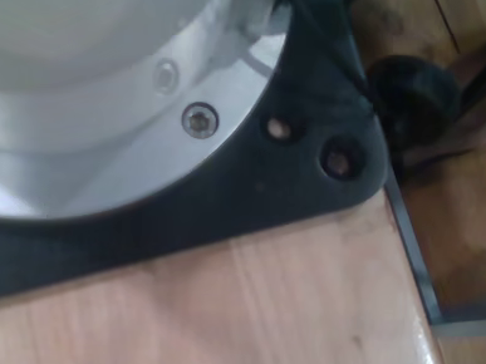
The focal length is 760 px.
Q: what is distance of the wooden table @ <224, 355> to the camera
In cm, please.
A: 18.6 cm
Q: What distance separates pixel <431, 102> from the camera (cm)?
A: 20.0 cm
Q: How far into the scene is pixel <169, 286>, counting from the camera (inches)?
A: 7.4 in
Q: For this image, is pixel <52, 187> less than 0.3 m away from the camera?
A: Yes
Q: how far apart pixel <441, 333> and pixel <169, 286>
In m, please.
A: 0.523 m
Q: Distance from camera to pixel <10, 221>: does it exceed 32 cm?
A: No
